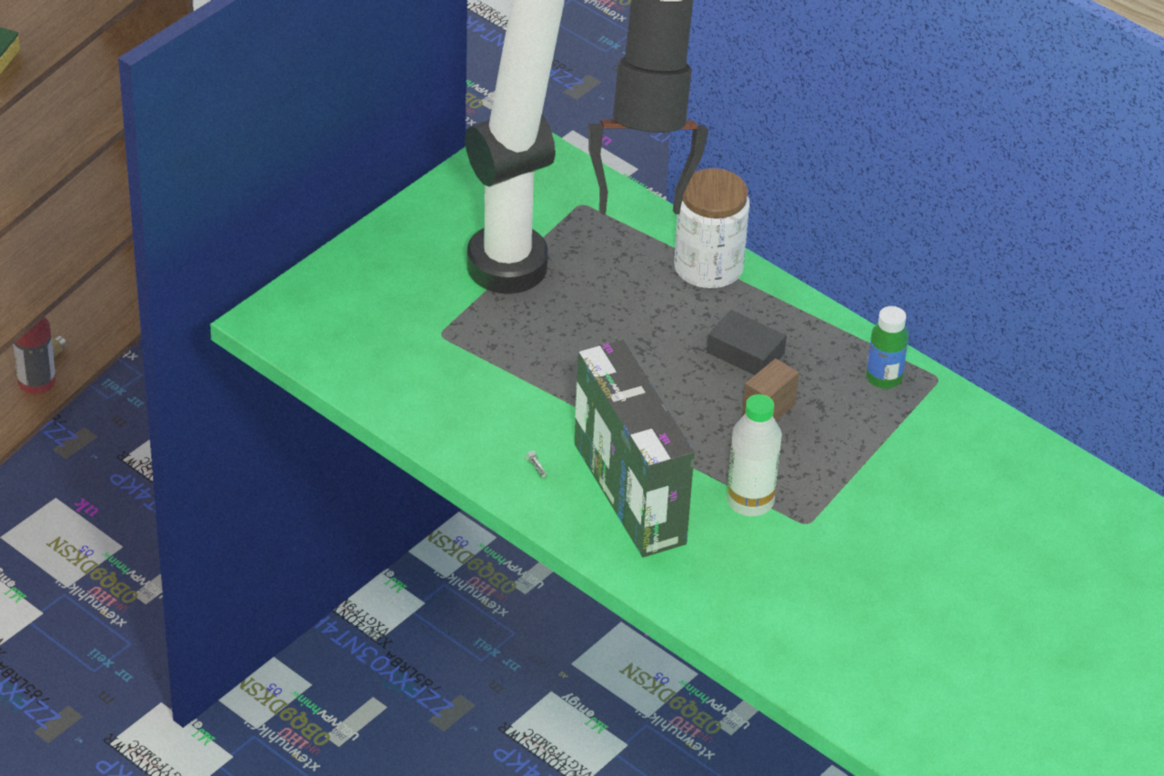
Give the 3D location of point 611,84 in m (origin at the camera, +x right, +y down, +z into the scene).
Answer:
(0.049, -0.503, 5.493)

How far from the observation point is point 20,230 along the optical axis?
487.0 centimetres

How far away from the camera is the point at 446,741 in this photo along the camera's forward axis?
14.727 feet

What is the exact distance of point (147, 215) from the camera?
3844 millimetres

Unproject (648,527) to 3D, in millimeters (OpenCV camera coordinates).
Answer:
(73, 152, 3605)

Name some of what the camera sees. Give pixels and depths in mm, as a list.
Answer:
- jar (712, 229): 3877 mm

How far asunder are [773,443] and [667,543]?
0.528 ft

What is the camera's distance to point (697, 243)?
12.789 feet

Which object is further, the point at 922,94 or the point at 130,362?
the point at 130,362

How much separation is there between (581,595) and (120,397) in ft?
2.57

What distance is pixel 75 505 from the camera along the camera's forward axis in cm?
477.5

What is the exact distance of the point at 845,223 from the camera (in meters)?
4.39

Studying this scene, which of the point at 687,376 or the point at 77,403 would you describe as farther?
the point at 77,403

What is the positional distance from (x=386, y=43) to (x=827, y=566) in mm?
900

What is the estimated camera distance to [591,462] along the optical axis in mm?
3715

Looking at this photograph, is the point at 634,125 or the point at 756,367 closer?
the point at 634,125

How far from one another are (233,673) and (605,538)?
1.02 meters

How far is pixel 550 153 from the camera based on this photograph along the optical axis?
3816 millimetres
